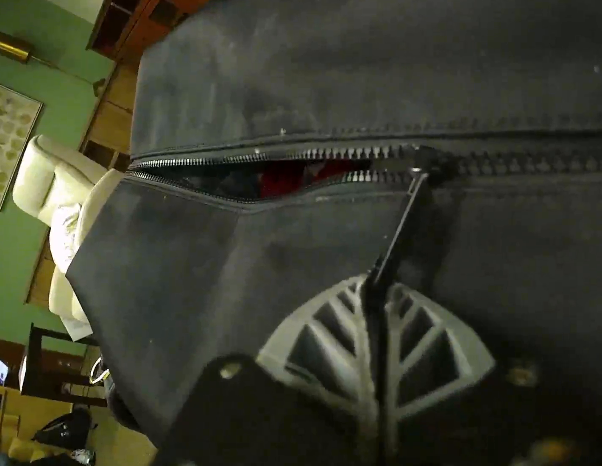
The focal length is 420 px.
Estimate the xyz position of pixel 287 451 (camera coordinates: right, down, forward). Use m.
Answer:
(-0.003, 0.034, 0.065)

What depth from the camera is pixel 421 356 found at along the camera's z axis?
0.284 ft

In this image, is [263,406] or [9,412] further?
[9,412]

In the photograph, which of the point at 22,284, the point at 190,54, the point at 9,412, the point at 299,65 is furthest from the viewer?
the point at 22,284

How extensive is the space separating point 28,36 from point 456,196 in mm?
4599

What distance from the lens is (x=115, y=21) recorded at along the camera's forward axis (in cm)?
308.7

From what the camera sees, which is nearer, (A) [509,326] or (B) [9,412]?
(A) [509,326]

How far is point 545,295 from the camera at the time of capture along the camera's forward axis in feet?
0.30

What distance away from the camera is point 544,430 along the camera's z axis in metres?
0.06

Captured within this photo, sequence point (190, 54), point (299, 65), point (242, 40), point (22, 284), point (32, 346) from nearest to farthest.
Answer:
point (299, 65)
point (242, 40)
point (190, 54)
point (32, 346)
point (22, 284)

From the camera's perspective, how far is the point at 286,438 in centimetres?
6.8

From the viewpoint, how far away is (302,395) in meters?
0.08

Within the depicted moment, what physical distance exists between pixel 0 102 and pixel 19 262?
1418 millimetres

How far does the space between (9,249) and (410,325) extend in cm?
448.1

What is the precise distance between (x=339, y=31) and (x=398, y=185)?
2.41 inches

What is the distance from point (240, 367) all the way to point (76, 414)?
4091 mm

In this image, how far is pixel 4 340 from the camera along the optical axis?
3.72 meters

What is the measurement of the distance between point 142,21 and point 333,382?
3.13m

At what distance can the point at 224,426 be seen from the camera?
0.234ft

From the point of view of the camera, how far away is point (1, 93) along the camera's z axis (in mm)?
3505

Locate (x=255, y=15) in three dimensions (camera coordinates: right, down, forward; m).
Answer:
(-0.022, -0.095, 0.173)

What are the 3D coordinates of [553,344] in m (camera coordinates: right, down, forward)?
(0.056, 0.026, 0.086)

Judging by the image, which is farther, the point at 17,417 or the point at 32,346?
the point at 17,417
